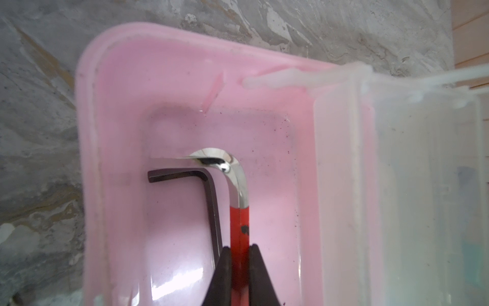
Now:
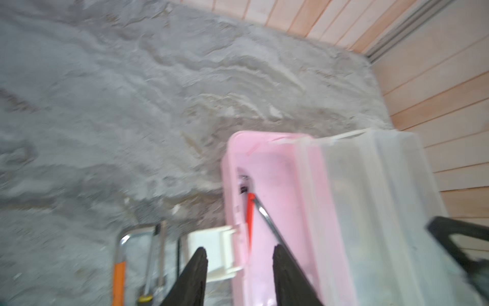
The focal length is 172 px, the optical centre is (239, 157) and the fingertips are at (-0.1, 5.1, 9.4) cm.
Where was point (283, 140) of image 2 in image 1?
[287, 76]
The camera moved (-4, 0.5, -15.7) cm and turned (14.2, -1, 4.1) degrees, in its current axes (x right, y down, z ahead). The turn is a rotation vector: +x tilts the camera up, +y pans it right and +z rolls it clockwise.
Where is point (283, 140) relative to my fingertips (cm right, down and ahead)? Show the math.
Match in image 1: (287, 76)
Lens distortion: small
Without the rotation = (287, 76) rotated by (-14.2, 1, -4.1) degrees = (282, 120)
Shift in y = 120 − 140 = -20 px
Pixels from centre = 120 − 157 = -37 px
Depth = (focal length × move down − pixels from centre × move ahead) / shift = (172 × 0.5 − (-37) × (-15.7)) / (-20) = (86 − 580.9) / (-20) = -494.9 / (-20) = 24.7 cm
Right of the camera ≈ 6.4 cm
Down from the camera ≈ -2.3 cm
From the fingertips = (right, down, depth) − fingertips = (6.4, -2.3, 24.7) − (-0.1, 5.1, 9.4) = (6.5, -7.4, 15.3) cm
Between the fingers? no
